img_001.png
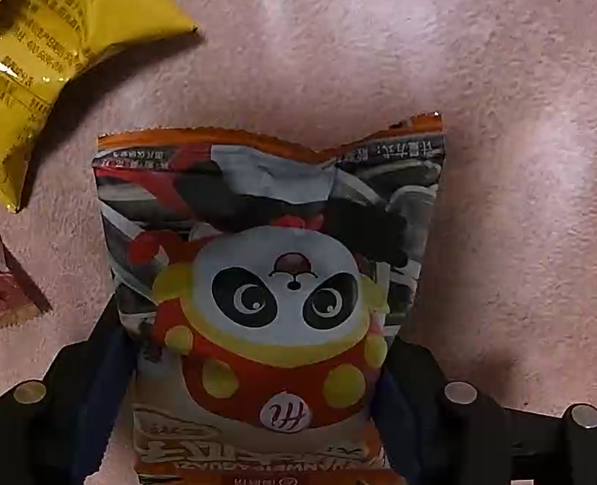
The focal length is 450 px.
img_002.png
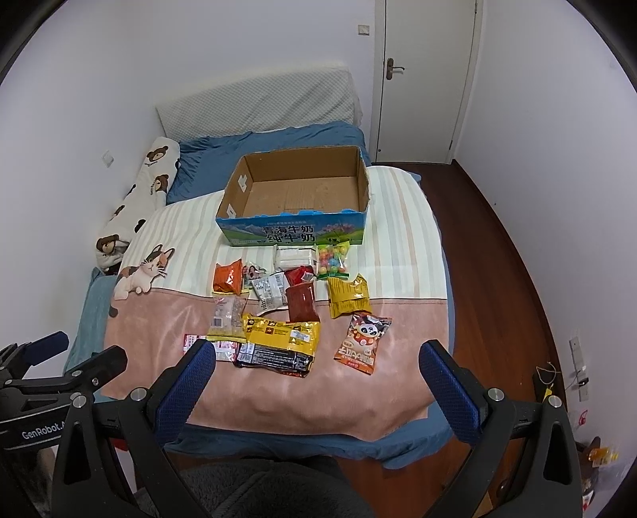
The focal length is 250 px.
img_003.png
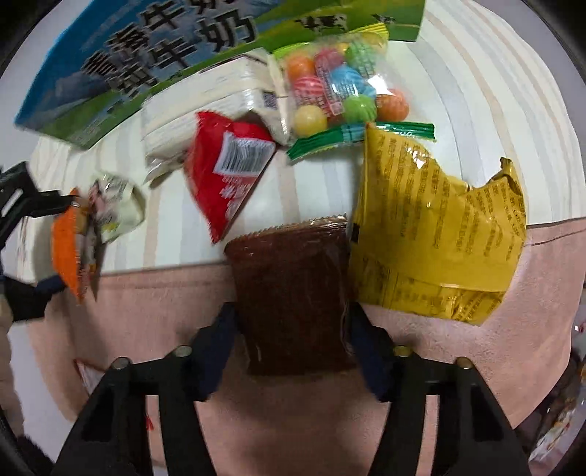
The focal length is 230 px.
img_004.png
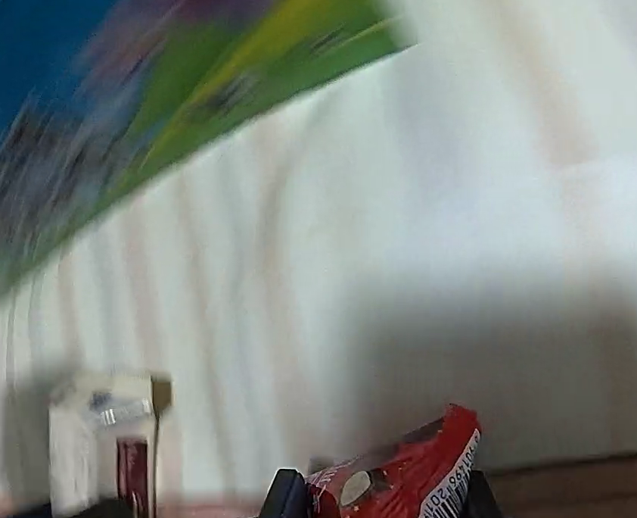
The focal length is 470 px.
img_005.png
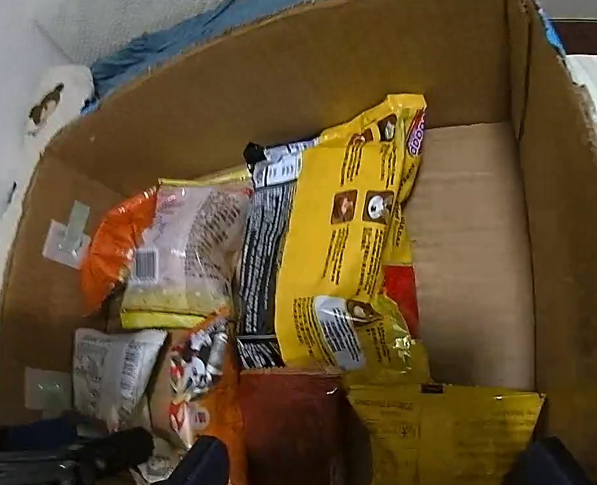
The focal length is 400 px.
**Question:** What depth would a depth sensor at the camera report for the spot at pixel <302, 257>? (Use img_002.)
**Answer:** Roughly 53.3 cm from the viewpoint.

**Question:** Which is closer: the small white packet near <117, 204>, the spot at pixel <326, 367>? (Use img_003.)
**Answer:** The closer one is the spot at pixel <326, 367>.

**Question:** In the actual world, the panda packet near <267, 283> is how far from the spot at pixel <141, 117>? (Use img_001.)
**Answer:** Roughly 6.4 cm in a straight line.

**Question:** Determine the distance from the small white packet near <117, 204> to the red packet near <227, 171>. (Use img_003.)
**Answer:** Looks like 10.4 cm.

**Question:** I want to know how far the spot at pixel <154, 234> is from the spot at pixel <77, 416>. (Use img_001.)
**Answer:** Around 3.8 cm, point to point.

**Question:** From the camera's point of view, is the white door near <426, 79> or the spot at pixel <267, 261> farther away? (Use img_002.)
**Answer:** The white door near <426, 79> lies farther out.

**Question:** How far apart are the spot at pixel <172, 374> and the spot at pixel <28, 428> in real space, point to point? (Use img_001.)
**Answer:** Just about 3.4 cm.

